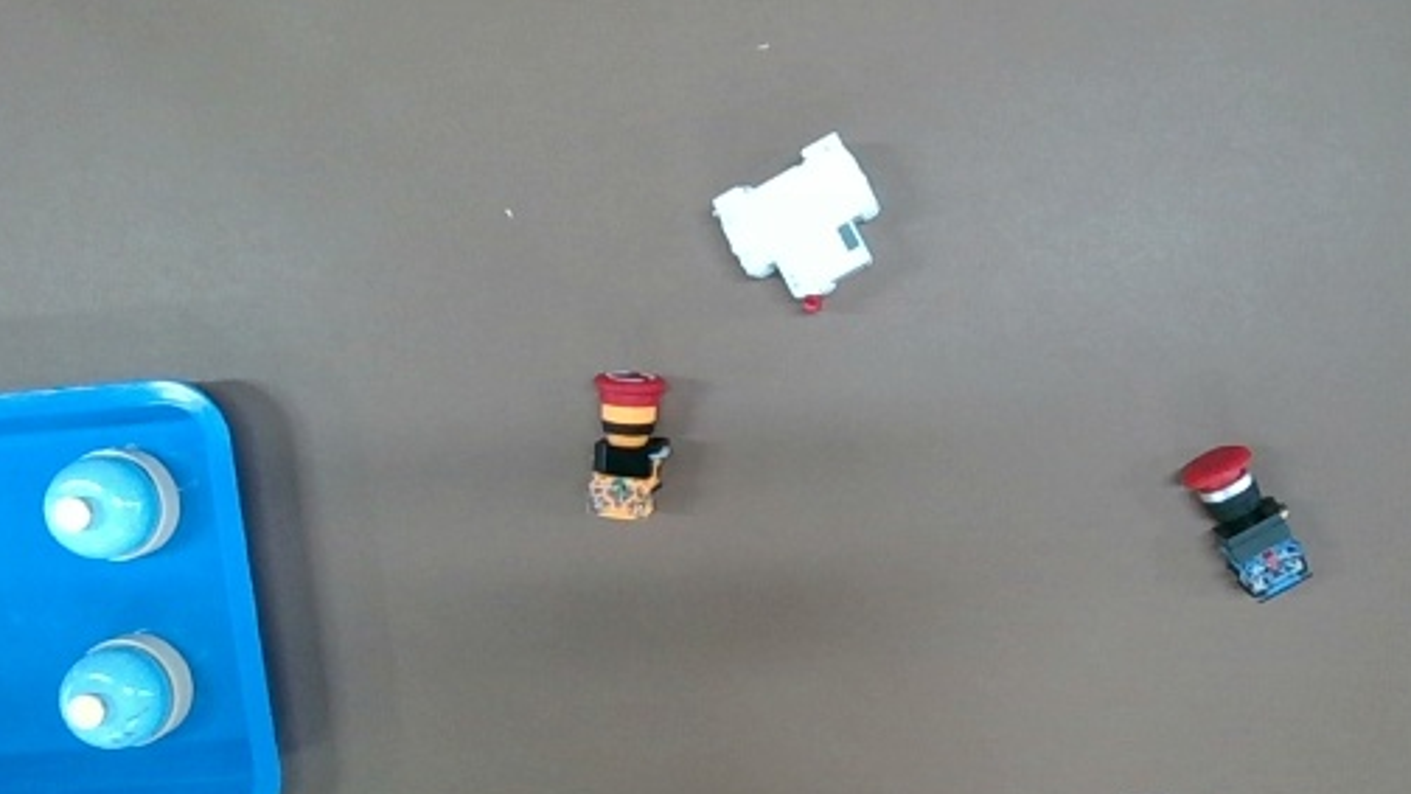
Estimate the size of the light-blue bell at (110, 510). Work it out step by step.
Actual size: about 6.1 cm
Endpoints: (110, 450), (110, 559)
Apparent size = 559 - 450 = 109 px
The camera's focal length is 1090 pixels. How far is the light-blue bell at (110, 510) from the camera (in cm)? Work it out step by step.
Depth = focal length * actual size / apparent size = 1090 * 6.1 / 109 = 61.0 cm
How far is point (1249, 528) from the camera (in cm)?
57.3
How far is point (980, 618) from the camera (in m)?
0.61
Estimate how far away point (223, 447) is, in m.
0.59
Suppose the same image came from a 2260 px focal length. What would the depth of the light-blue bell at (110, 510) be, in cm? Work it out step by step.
Depth = focal length * actual size / apparent size = 2260 * 6.1 / 109 = 126.5 cm
